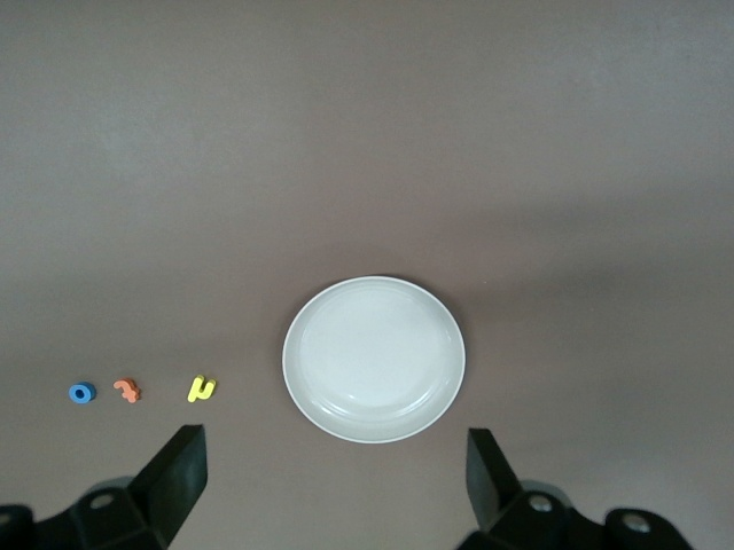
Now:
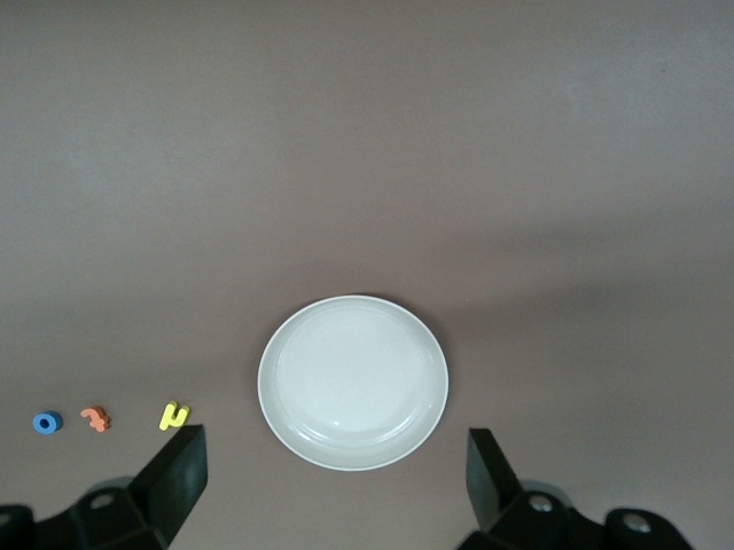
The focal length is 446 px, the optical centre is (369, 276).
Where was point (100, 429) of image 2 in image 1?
[131, 400]
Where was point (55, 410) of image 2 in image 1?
[89, 382]
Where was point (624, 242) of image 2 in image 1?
[640, 227]
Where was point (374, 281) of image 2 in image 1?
[395, 262]
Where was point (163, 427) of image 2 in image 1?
[191, 400]
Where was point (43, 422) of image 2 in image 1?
[78, 392]
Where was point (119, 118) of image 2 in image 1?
[150, 101]
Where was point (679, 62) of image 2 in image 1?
[705, 48]
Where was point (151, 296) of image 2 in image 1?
[181, 274]
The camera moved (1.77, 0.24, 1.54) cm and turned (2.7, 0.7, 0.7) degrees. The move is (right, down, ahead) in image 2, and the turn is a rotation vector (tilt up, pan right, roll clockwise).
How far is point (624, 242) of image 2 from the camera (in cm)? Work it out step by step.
Same point in image 1: (640, 227)
Lens distortion: small
Without the rotation = (640, 227) rotated by (-2.7, -0.7, -0.7) degrees = (631, 245)
Parallax in x = 631 - 624 = 7 px, too small to triangulate
Depth ≈ 46.0 cm
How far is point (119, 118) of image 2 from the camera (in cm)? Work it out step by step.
Same point in image 1: (150, 101)
Lens distortion: small
Without the rotation = (150, 101) rotated by (-2.7, -0.7, -0.7) degrees = (145, 127)
Parallax in x = 145 - 119 = 26 px
Pixels from centre = 145 - 369 = -224 px
Depth = (focal length × move right - pixels from centre × move ahead) / parallax = (446 × 1.77 - (-224) × 1.54) / 26 = (789.42 - (-344.96)) / 26 = 1134.38 / 26 = 43.6 cm
